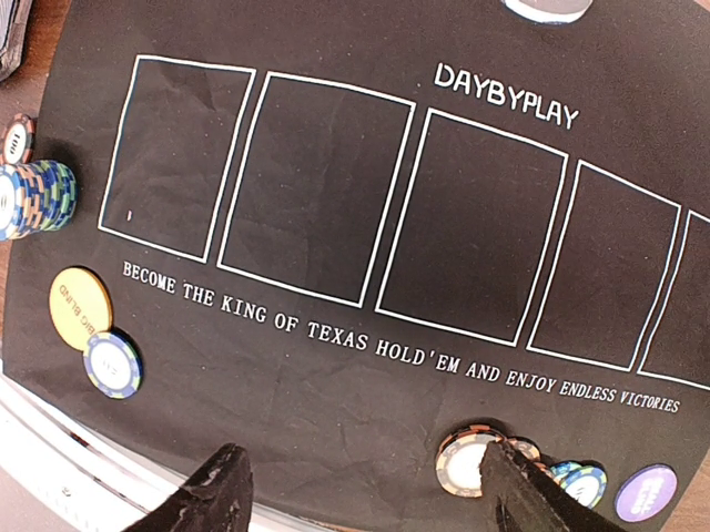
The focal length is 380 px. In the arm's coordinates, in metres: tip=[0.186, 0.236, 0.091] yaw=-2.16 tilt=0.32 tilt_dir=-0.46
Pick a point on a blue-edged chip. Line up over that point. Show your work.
Blue-edged chip: pixel (112, 360)
Going straight down, the gripper lands at: (372, 364)
Gap right in the image ≈ -0.143 m
Gap up in the image ≈ -0.004 m
Image right, in the arm's axes = (cos(yaw), sin(yaw)) = (cos(-2.16), sin(-2.16)) = (-0.556, -0.831)
Image up, in the arm's axes = (-sin(yaw), cos(yaw)) = (0.831, -0.556)
Move = gap right × image right + gap up × image up = -0.143 × (-0.556, -0.831) + (-0.004) × (0.831, -0.556) = (0.076, 0.121) m
Goal = tip + move = (0.186, 0.236) + (0.076, 0.121) = (0.262, 0.357) m
Length of the move = √(0.076² + 0.121²) = 0.143 m
Lined up before the move (within 0.02 m)? 0.143 ≥ 0.02, so no
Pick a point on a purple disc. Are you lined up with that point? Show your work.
Purple disc: pixel (647, 492)
Going straight down, the gripper lands at: (372, 364)
Gap right in the image ≈ 0.182 m
Gap up in the image ≈ -0.107 m
Image right, in the arm's axes = (cos(yaw), sin(yaw)) = (cos(-2.16), sin(-2.16)) = (-0.556, -0.831)
Image up, in the arm's axes = (-sin(yaw), cos(yaw)) = (0.831, -0.556)
Move = gap right × image right + gap up × image up = 0.182 × (-0.556, -0.831) + (-0.107) × (0.831, -0.556) = (-0.190, -0.092) m
Goal = tip + move = (0.186, 0.236) + (-0.190, -0.092) = (-0.004, 0.144) m
Length of the move = √((-0.190)² + (-0.092)²) = 0.211 m
Lined up (within 0.02 m)? 0.211 ≥ 0.02, so no
